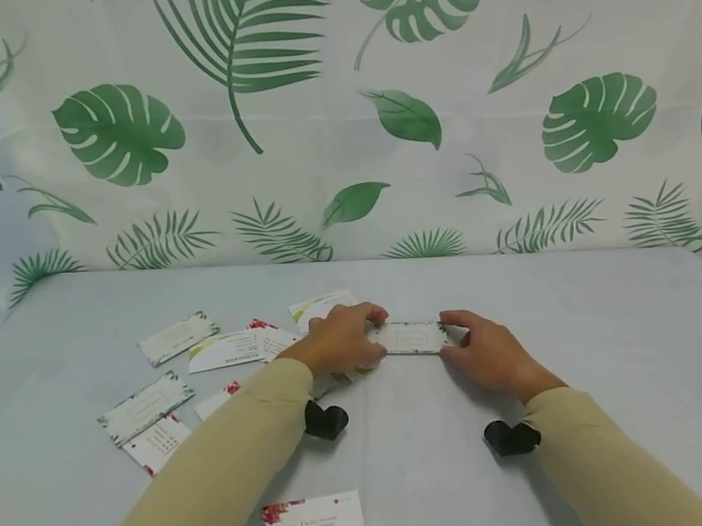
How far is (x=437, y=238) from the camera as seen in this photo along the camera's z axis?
0.70 metres

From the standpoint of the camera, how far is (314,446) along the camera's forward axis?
1.578ft

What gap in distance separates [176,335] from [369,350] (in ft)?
0.84

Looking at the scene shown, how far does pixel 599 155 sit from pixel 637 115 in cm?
6.6

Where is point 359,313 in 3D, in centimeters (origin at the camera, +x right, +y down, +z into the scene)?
(0.9, 6.4, 53.6)

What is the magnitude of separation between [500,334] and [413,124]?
0.29m

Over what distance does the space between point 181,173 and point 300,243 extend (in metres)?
0.20

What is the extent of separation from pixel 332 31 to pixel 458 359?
420 millimetres

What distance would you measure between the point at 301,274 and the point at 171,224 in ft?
0.68

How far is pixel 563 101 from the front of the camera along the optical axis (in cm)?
53.4

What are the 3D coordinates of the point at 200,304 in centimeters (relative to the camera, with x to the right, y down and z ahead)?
(-21.0, 6.4, 64.8)

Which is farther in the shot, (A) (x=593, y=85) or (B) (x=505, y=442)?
(A) (x=593, y=85)

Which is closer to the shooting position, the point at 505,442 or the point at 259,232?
the point at 505,442

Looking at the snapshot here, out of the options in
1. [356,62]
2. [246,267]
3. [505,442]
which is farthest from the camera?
[246,267]

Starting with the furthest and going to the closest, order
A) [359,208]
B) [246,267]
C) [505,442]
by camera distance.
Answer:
[246,267] → [359,208] → [505,442]

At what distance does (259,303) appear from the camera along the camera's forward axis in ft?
2.11

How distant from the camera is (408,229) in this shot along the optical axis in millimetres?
679

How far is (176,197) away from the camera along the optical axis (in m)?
0.64

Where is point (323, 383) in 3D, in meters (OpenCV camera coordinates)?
(-0.032, 0.152, 0.531)

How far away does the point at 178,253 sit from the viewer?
713mm

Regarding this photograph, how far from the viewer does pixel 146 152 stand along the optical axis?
591 millimetres

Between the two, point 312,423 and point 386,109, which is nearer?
point 312,423

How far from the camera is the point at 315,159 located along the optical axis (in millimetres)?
592
